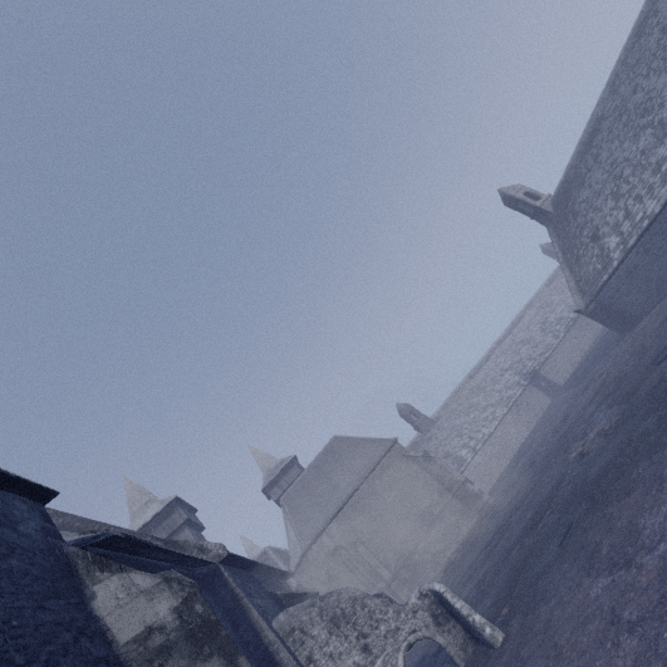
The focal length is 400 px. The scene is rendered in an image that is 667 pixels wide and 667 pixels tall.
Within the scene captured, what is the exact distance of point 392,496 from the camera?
28297 millimetres

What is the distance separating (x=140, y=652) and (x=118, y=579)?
988mm

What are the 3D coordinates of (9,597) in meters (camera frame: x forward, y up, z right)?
(4.04, -2.69, -3.30)

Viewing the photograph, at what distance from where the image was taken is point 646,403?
1236 cm

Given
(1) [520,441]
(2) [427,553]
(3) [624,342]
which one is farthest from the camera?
(1) [520,441]

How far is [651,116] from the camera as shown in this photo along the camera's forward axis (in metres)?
20.5

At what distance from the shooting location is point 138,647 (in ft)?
16.4

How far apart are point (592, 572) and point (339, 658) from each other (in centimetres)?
759

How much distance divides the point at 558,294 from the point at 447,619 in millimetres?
52313

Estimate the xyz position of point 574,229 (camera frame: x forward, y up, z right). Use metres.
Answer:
(27.77, 7.13, 16.48)

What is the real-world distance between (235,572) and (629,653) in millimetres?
11644

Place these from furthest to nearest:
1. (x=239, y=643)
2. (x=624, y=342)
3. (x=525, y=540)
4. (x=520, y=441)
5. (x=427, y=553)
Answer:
(x=520, y=441) → (x=427, y=553) → (x=624, y=342) → (x=525, y=540) → (x=239, y=643)

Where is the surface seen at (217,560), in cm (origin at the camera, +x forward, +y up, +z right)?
(1263, -717, -365)

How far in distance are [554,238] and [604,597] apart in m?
28.6

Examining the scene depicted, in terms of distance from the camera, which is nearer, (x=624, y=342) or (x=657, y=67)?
(x=657, y=67)

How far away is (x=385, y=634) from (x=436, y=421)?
3769cm

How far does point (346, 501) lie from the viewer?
28506mm

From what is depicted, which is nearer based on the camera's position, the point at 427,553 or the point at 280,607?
the point at 280,607

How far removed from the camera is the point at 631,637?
567 cm

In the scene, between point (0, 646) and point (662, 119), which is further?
point (662, 119)

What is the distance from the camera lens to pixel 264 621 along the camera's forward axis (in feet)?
38.6

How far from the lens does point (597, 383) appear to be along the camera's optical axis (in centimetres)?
2338

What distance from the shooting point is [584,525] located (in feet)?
33.2
